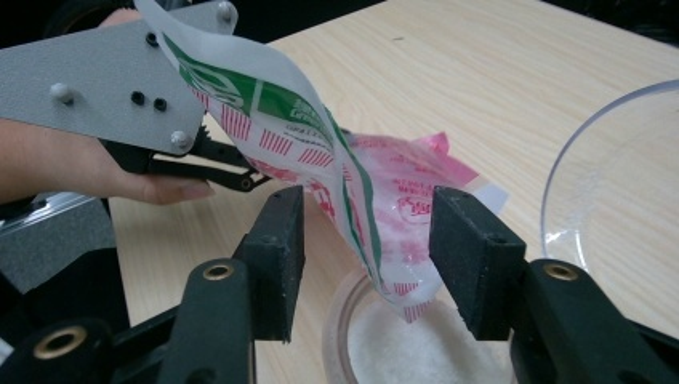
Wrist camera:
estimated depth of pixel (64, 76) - 4.2 inches
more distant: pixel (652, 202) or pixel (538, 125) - Pixel (538, 125)
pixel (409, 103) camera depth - 14.5 inches
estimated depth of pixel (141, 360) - 2.5 inches
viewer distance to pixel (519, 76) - 15.0 inches
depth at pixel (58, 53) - 4.2 inches
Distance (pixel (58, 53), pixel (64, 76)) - 0.3 inches
